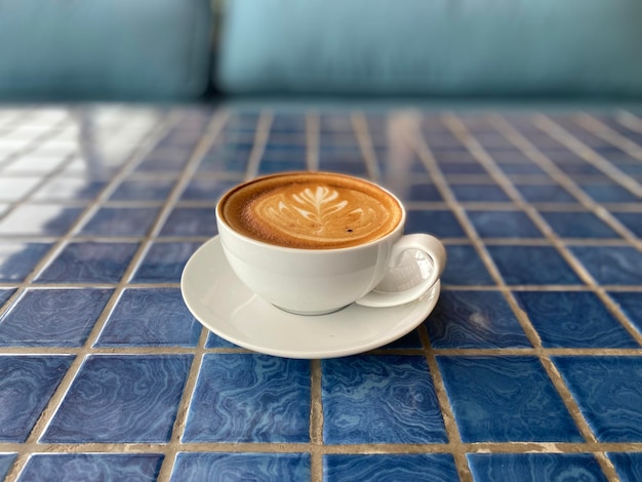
The coffee cup at x=325, y=242 or the cup rim at x=310, y=250: which one's larger?
Answer: The coffee cup.
How far does the white ceramic cup at x=335, y=270 extend at its longest? Report lengths in inches.
Answer: Roughly 4.8 inches.
how long the white saucer in real life
Report lengths in inches.
Answer: Roughly 5.5 inches.
